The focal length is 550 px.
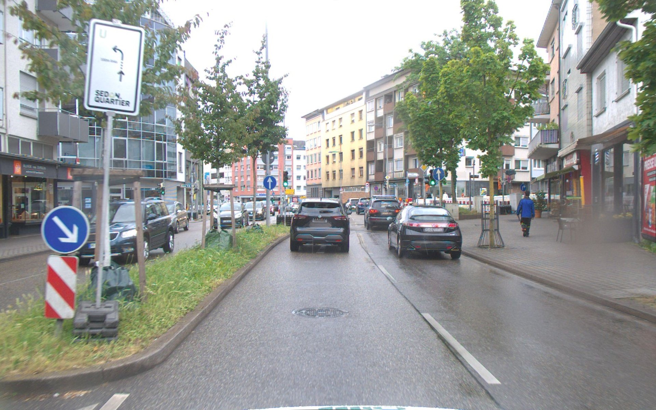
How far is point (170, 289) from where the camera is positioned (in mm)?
6732

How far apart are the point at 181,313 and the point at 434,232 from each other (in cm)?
940

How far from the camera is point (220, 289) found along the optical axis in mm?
8671

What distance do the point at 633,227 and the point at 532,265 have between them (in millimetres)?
6795

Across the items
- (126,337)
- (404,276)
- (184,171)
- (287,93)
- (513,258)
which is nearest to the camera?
(126,337)

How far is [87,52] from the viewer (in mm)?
6401

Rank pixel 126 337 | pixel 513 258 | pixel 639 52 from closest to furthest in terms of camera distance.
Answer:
1. pixel 126 337
2. pixel 639 52
3. pixel 513 258

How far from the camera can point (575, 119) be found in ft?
92.6

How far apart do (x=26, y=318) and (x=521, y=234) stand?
20.3m

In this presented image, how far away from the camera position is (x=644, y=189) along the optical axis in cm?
1646

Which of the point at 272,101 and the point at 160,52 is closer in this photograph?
the point at 160,52

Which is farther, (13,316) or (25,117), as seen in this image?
(25,117)

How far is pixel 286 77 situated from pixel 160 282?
1435 centimetres

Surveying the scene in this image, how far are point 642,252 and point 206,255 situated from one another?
11178mm

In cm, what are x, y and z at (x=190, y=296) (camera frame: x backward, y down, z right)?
(-748, 122, -194)

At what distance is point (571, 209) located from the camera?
33517mm

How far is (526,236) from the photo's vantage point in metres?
21.6

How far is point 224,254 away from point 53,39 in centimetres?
744

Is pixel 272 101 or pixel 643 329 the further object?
pixel 272 101

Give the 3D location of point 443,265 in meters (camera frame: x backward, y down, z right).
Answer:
(-13.69, 1.51, 2.73)

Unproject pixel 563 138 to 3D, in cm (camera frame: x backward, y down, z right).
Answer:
(-3295, -361, 1376)

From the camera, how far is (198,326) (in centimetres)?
654

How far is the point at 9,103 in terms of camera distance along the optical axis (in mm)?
23508
